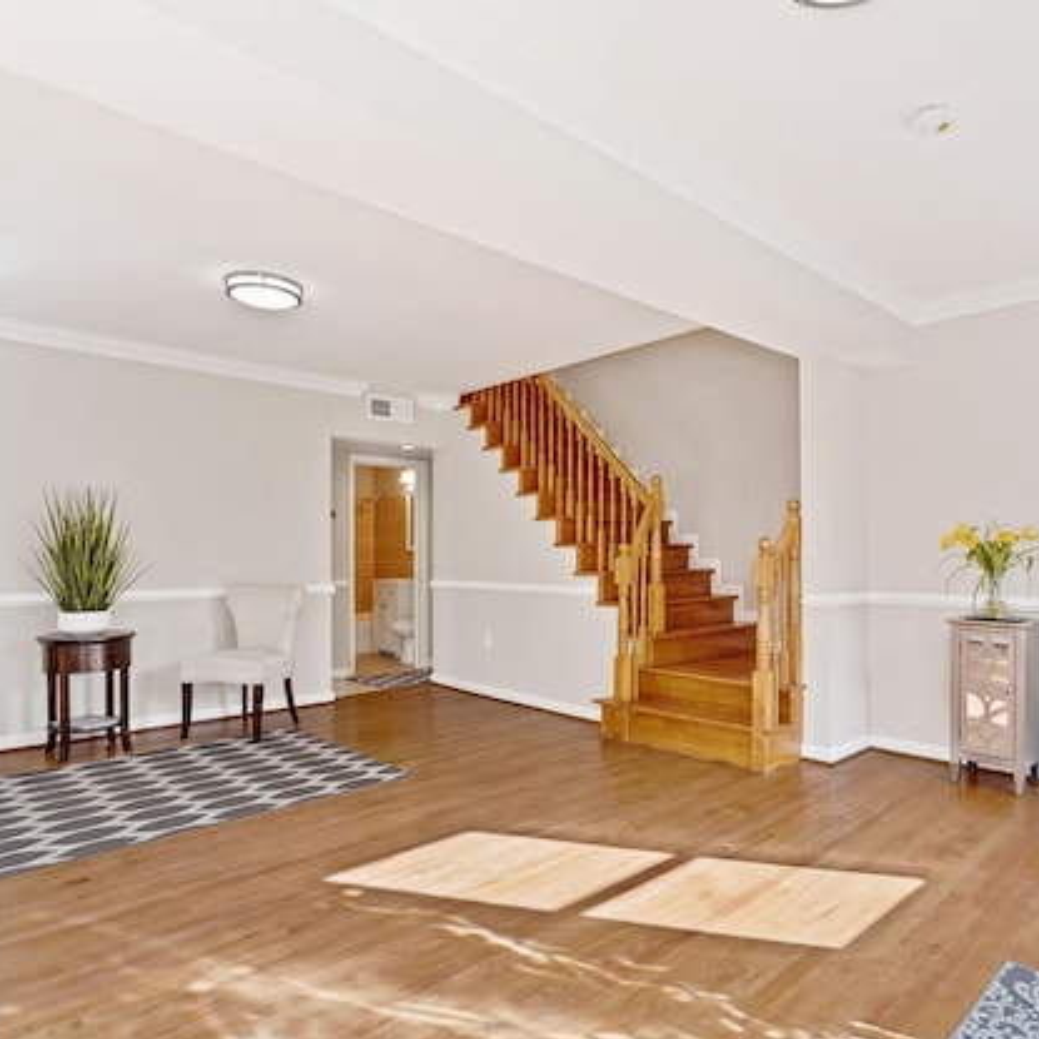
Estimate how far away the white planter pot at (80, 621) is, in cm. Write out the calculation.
Endpoints: (56, 622), (111, 621)
Actual span ≈ 31.4 cm
Span in pixels = sqrt((111 - 56)^2 + (622 - 621)^2) = 55 px
Focal length ≈ 810 px
Distance from the camera = focal length * actual span / span in pixels = 810 * 31.4 / 55 = 462.4 cm
